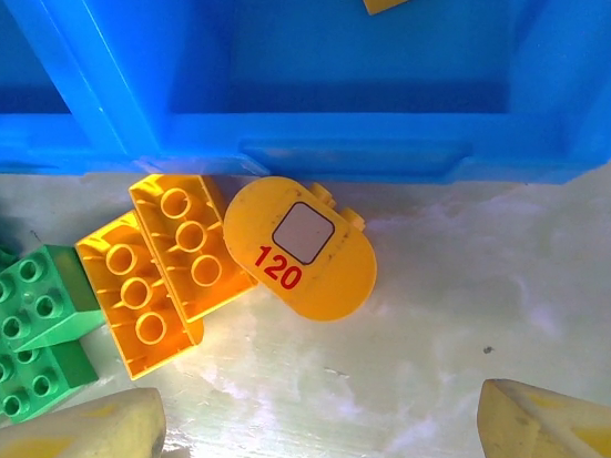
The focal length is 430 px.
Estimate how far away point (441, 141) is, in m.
0.133
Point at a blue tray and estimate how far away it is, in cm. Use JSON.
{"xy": [515, 74], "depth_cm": 17.8}
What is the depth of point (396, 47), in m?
0.192
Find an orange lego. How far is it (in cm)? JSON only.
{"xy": [150, 334], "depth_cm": 17.9}
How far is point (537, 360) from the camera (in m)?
0.174
